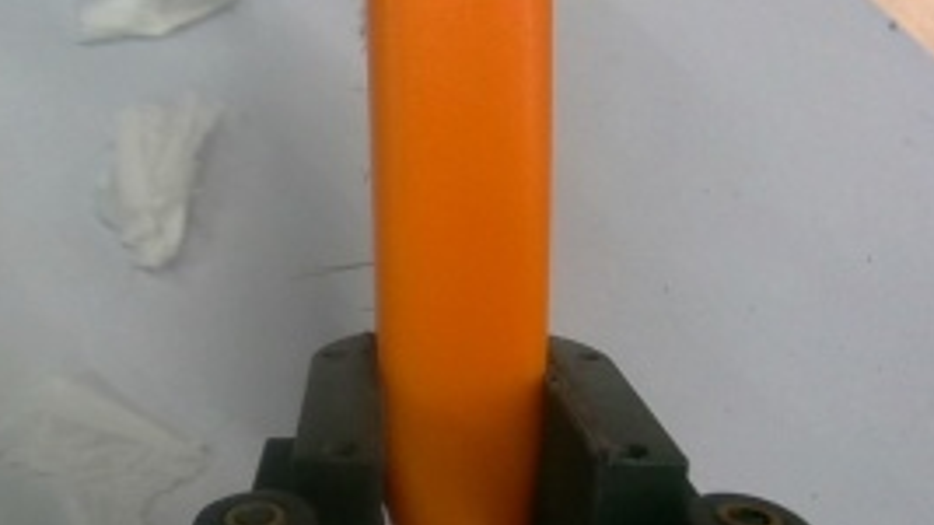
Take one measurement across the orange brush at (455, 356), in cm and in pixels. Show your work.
Actual size ≈ 2.0 cm
Opposite edges: (379, 356), (547, 356)
Apparent size = 547 - 379 = 168 px
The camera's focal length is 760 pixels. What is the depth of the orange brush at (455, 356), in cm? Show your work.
Distance = focal length × actual size / apparent size = 760 × 2.0 / 168 = 9.0 cm
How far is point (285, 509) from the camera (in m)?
0.07
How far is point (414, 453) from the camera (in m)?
0.09
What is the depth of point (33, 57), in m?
0.20
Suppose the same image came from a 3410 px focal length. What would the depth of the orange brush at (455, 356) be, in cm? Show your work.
Distance = focal length × actual size / apparent size = 3410 × 2.0 / 168 = 40.6 cm
